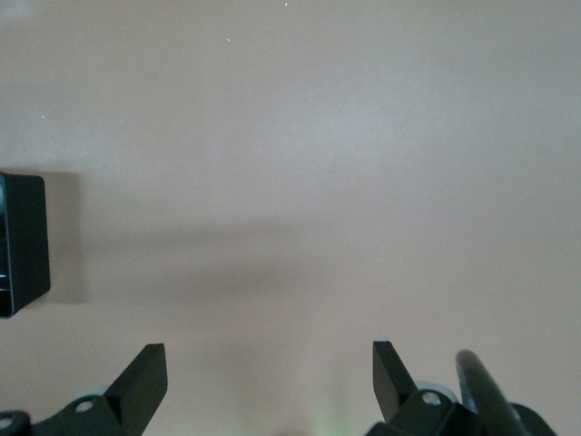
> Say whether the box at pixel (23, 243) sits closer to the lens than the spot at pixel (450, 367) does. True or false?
True
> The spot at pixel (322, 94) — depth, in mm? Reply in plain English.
From where the picture was taken, the spot at pixel (322, 94) is about 617 millimeters away.
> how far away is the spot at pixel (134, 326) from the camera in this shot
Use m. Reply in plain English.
In this image, the depth of the spot at pixel (134, 326) is roughly 0.680 meters.
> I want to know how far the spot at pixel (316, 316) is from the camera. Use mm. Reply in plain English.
The z-distance from the camera to the spot at pixel (316, 316) is 671 millimeters.
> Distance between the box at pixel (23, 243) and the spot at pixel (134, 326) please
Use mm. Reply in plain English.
Going straight from the box at pixel (23, 243) to the spot at pixel (134, 326) covers 242 millimeters.
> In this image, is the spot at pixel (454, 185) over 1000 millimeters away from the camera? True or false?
False
